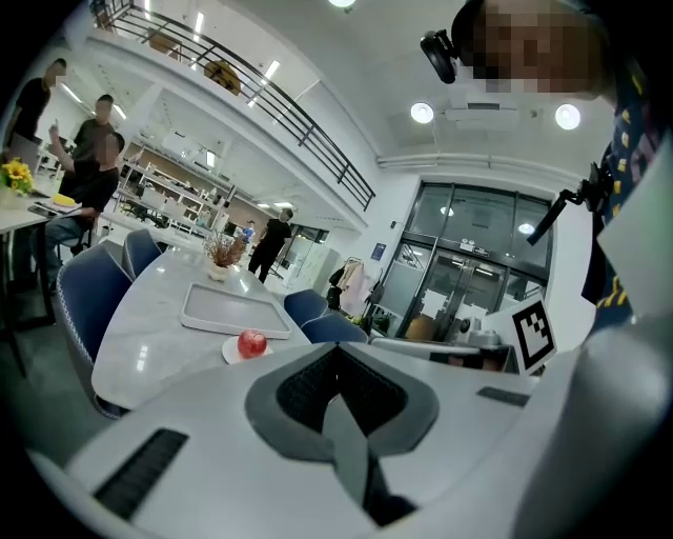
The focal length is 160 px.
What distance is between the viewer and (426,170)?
3.35 meters

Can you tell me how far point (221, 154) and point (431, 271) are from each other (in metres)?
5.47

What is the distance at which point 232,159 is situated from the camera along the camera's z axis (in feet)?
9.91

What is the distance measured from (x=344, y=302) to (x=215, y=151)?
479.2 centimetres

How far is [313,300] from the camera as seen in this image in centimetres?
115.9

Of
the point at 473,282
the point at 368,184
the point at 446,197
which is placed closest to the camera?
the point at 473,282

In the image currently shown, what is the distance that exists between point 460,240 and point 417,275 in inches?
47.25

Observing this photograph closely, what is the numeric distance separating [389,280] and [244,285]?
3318mm

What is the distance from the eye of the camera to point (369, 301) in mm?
3104

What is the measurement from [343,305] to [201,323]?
3.49 meters

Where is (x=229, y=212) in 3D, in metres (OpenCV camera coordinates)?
(-3.623, -1.881, 4.688)

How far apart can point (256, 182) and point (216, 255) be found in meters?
4.45

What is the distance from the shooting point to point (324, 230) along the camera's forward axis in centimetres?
523.2

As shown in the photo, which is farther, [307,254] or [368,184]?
[307,254]

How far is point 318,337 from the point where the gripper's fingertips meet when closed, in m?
0.82

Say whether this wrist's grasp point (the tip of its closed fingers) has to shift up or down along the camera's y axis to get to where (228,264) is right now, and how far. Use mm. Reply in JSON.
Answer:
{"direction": "up", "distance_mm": 65}

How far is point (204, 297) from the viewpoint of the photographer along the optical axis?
0.52 m

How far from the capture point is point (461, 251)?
9.104ft

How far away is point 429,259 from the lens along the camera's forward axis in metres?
3.19

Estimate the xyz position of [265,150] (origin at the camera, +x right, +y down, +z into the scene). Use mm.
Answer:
(-1156, -1931, 2142)

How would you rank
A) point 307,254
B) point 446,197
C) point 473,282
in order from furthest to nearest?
1. point 307,254
2. point 446,197
3. point 473,282

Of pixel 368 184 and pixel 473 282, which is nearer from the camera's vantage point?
pixel 473 282

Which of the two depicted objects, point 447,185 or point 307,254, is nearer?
point 447,185

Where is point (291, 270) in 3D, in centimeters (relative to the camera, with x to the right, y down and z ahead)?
(-134.0, 9.2, 473.7)

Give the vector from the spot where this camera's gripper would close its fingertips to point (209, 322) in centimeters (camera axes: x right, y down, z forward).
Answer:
(-36.9, 10.6, 26.2)

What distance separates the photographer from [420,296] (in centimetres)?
312.3

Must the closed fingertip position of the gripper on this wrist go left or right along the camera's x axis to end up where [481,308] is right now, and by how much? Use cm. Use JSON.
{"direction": "right", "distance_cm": 271.7}
